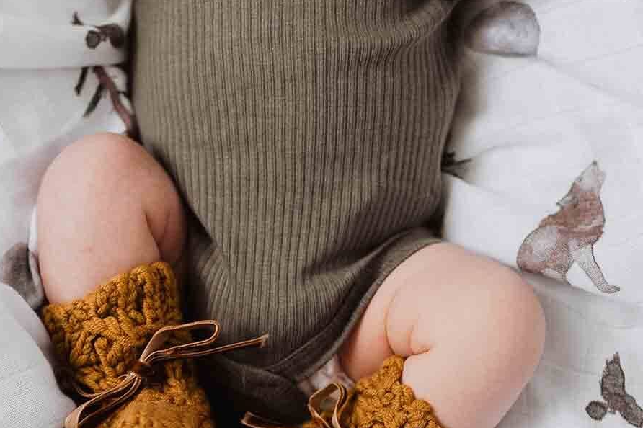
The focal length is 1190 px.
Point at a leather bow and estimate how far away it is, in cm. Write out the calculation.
Location: (147, 371)
Endpoints: (65, 423), (267, 335)
Apparent size = √((267 − 65)² + (423 − 335)²) = 220 px
Physical size ≈ 9.6 cm
Depth = focal length × physical size / apparent size = 1190 × 9.6 / 220 = 51.9 cm
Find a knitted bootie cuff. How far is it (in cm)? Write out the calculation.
Location: (112, 324)
Endpoints: (60, 362), (174, 275)
Apparent size = √((174 − 60)² + (362 − 275)²) = 143 px
Physical size ≈ 6.3 cm
Depth = focal length × physical size / apparent size = 1190 × 6.3 / 143 = 52.4 cm
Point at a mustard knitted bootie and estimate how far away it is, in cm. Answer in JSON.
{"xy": [153, 416], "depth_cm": 49.4}
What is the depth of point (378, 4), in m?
0.567
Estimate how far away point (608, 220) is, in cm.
55.8
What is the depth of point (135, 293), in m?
0.529
